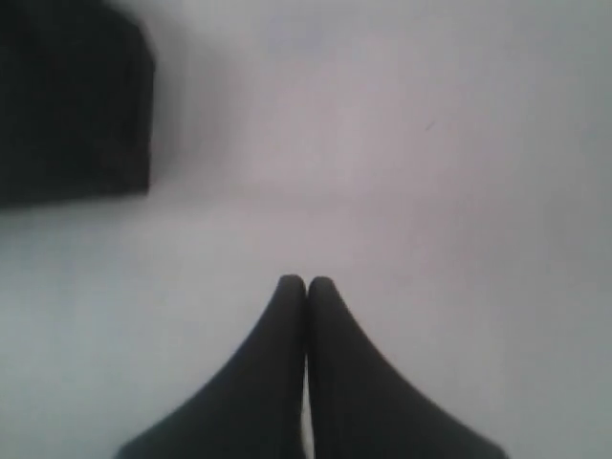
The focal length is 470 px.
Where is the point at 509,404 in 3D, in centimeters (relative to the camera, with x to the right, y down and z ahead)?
(10.4, 9.9, 24.1)

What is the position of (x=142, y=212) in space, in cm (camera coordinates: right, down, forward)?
(-9.9, 0.2, 29.1)

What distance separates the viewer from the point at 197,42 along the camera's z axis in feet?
1.10

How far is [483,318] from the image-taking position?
25.8cm

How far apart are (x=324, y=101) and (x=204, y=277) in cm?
13.8

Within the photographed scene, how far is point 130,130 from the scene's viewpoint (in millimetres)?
283

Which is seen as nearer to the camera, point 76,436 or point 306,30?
point 76,436

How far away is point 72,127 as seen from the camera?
0.29 metres

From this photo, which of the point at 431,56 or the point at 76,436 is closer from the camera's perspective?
the point at 76,436

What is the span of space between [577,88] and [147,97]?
27.6 cm

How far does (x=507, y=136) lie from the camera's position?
297 mm

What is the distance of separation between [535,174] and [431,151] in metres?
0.06

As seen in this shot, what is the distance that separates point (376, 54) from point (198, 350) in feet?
0.73

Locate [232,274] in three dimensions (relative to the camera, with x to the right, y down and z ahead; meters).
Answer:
(-0.042, 0.038, 0.274)

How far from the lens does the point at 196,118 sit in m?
0.31

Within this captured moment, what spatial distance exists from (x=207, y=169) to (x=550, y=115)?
22.0 cm

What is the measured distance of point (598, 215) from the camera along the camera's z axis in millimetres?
277

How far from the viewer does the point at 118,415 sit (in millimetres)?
247

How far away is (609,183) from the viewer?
28.3 centimetres

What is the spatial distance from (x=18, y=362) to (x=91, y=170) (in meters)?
0.11

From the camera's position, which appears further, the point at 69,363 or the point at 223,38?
the point at 223,38
